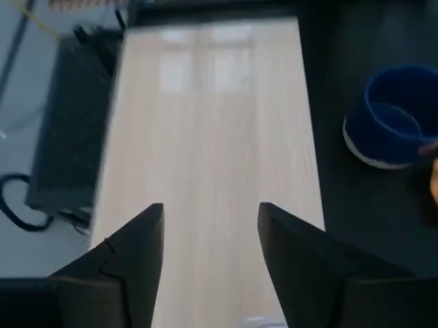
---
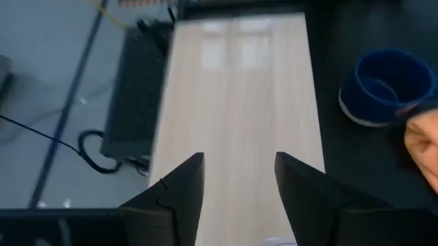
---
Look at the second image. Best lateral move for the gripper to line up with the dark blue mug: right.
